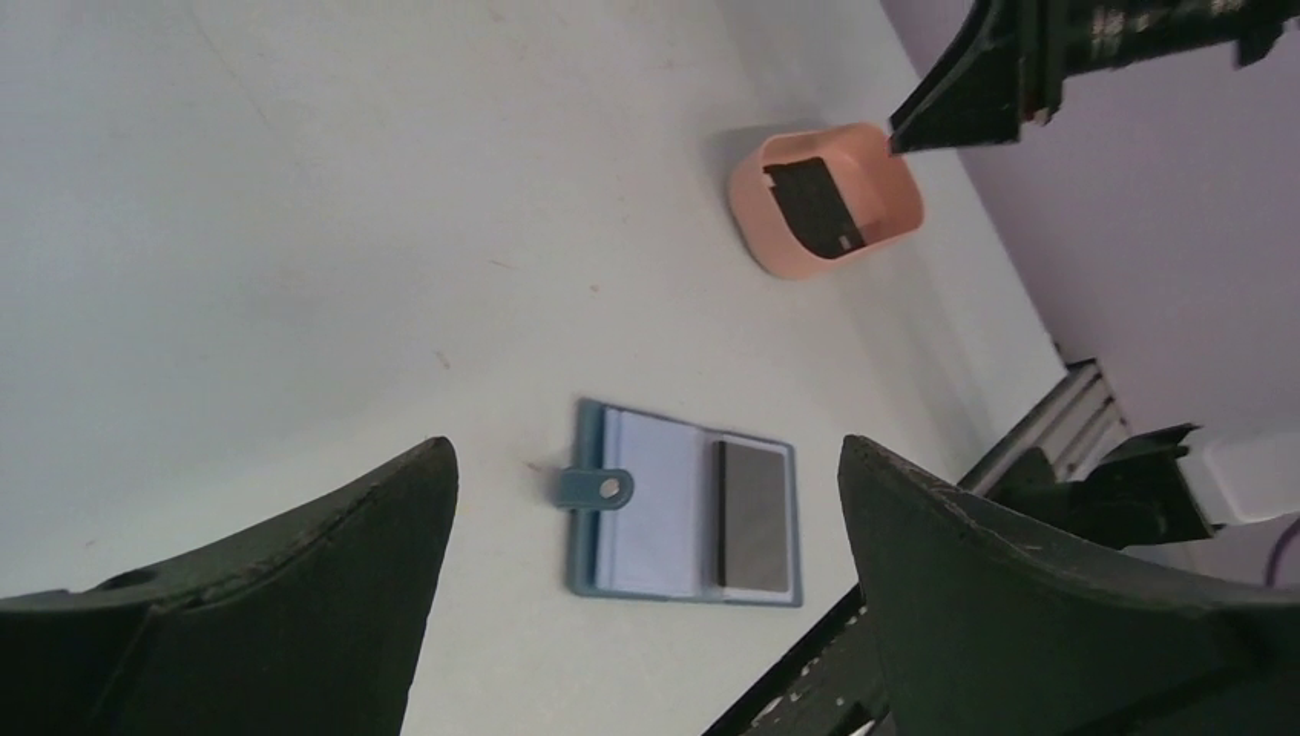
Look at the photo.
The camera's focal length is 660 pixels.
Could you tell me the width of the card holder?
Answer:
About 9.9 centimetres
